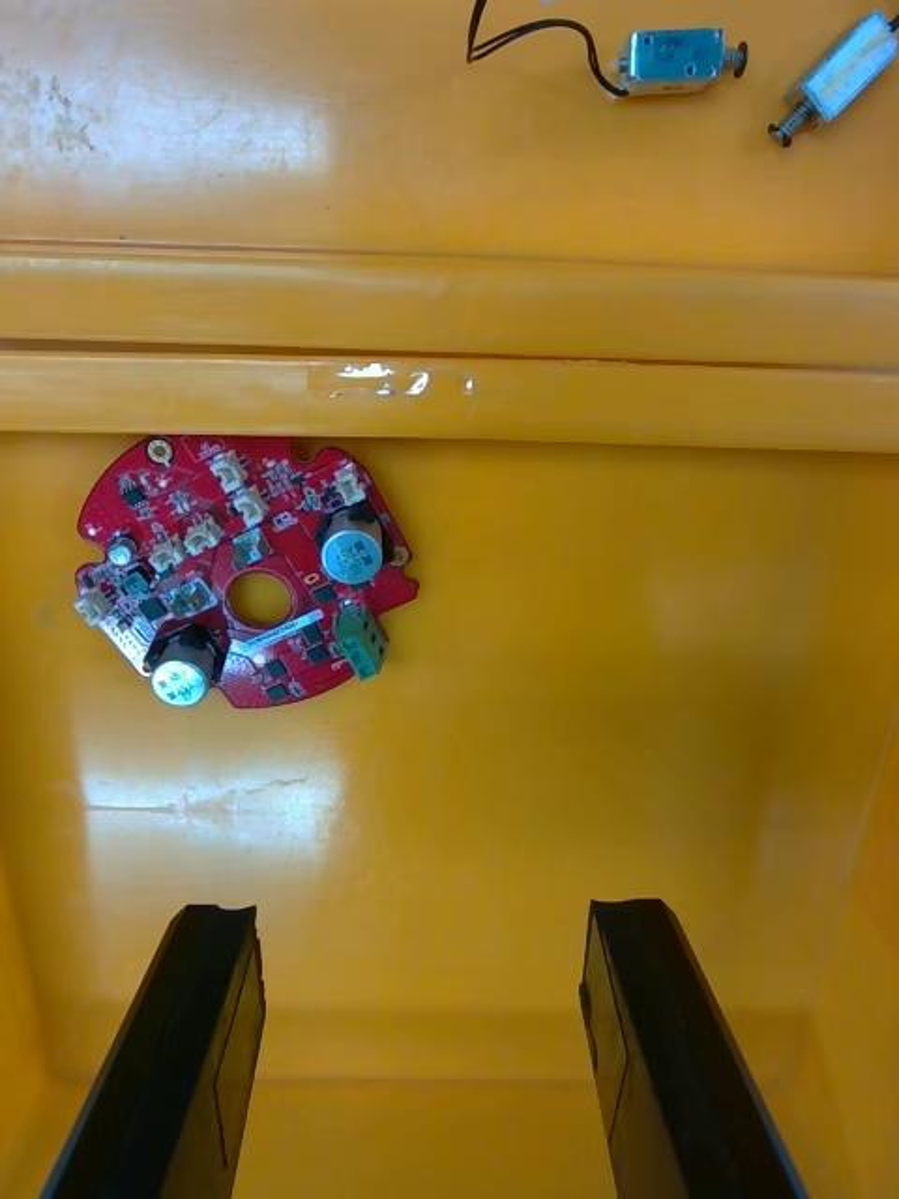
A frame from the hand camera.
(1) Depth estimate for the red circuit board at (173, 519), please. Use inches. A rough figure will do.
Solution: Roughly 8 inches
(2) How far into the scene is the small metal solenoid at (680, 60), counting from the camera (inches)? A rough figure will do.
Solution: Roughly 7 inches
